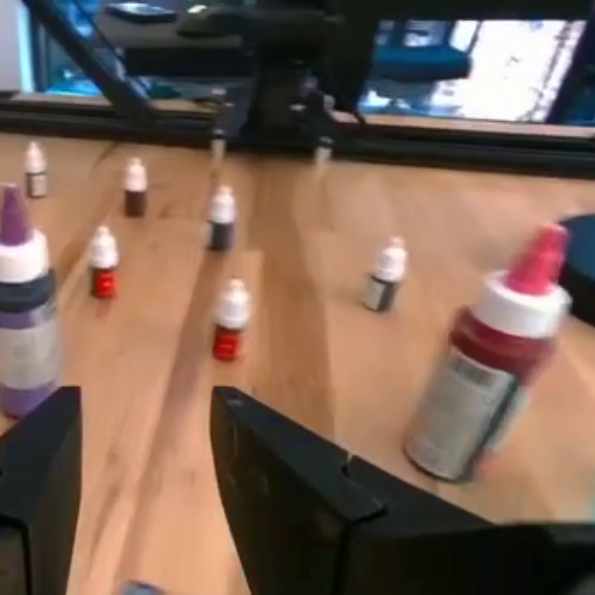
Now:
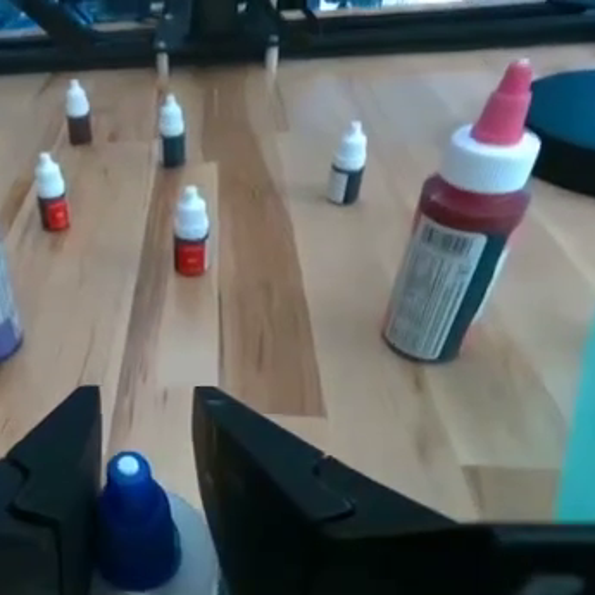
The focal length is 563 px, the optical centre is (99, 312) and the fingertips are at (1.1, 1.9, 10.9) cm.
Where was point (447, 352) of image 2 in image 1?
[465, 474]
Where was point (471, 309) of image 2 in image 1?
[492, 438]
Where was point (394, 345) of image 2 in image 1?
[413, 459]
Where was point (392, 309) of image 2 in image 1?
[415, 423]
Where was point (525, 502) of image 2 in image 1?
out of view
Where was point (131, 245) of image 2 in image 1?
[172, 323]
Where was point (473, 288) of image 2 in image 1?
[495, 419]
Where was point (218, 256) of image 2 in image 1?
[253, 346]
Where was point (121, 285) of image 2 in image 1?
[159, 360]
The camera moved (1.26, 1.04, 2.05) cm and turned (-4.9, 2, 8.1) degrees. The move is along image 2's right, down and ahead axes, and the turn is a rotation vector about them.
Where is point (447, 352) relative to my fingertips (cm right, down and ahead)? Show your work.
Same point in image 1: (465, 474)
Lens distortion: small
With the camera's turn undone = (465, 474) rotated by (4.9, -2, -8.1) degrees = (447, 371)
Parallax in y = 371 - 352 = 19 px
Pixels from centre = 371 - 312 = 59 px
Depth = (focal length × move down - pixels from centre × move ahead) / parallax = (563 × 1.04 - 59 × 2.05) / 19 = (585.52 - 120.95) / 19 = 464.57 / 19 = 24.5 cm
Right of the camera ≈ 15.3 cm
Down from the camera ≈ 1.8 cm
From the fingertips = (right, down, depth) - fingertips = (15.3, 1.8, 24.5) - (1.1, 1.9, 10.9) = (14.2, -0.1, 13.6) cm
Is that point where the fingertips would close? no
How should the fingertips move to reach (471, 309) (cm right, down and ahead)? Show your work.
Same point in image 1: (492, 438)
Lens distortion: small
With the camera's turn undone = (492, 438) rotated by (4.9, -2, -8.1) degrees = (469, 333)
Parallax in y = 333 - 309 = 24 px
Pixels from centre = 333 - 312 = 21 px
Depth = (focal length × move down - pixels from centre × move ahead) / parallax = (563 × 1.04 - 21 × 2.05) / 24 = (585.52 - 43.05) / 24 = 542.47 / 24 = 22.6 cm
Right of the camera ≈ 15.1 cm
Down from the camera ≈ -0.1 cm
From the fingertips = (right, down, depth) - fingertips = (15.1, -0.1, 22.6) - (1.1, 1.9, 10.9) = (14.0, -2.0, 11.7) cm
Is that point where the fingertips would close? no
